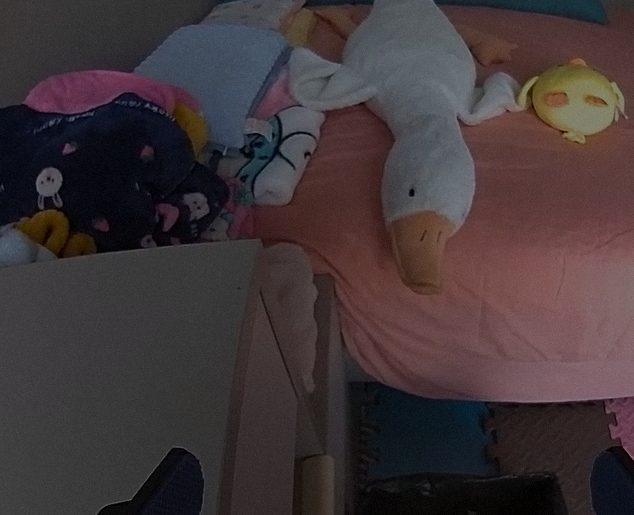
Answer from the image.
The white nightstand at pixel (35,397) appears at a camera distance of 9 inches.
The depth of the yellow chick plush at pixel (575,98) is 32 inches.
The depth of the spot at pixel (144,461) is 8 inches.
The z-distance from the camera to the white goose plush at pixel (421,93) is 31 inches.
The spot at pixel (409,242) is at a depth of 25 inches.
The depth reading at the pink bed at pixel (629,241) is 26 inches.
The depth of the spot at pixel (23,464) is 8 inches.
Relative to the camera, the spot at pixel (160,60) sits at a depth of 33 inches.
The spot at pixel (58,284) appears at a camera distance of 12 inches.
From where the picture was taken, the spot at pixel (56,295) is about 12 inches away.
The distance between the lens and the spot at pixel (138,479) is 8 inches.
